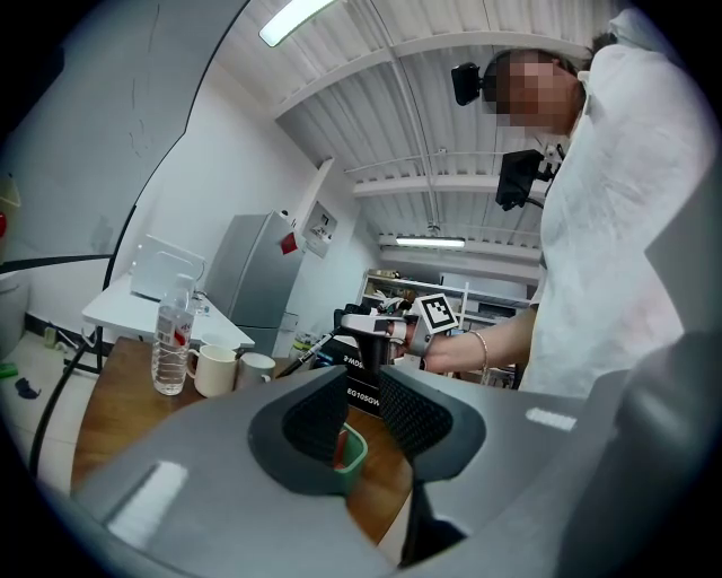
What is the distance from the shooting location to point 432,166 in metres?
1.859

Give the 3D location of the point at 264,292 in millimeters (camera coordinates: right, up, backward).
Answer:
(-747, -65, -1193)

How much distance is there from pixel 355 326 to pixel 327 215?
93.17 inches

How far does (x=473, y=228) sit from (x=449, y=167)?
1.369 m

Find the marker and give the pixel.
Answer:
(307, 349)

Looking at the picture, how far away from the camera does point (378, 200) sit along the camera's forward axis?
2819 mm

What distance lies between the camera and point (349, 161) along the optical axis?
2.231 m

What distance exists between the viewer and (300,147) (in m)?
1.852

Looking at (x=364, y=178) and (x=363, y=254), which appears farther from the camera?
(x=363, y=254)

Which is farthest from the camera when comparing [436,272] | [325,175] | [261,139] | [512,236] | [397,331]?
[436,272]

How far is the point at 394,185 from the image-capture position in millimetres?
2294

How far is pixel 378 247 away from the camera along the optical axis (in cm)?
406.1

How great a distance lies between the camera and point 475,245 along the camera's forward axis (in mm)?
2979

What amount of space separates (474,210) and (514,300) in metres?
1.750

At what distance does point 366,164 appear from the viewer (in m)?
2.193

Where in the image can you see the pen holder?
(352, 455)

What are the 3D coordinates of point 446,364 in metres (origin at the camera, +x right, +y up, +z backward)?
(0.141, -0.136, -0.258)

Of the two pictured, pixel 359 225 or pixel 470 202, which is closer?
pixel 470 202

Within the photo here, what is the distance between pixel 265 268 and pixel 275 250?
16.5cm
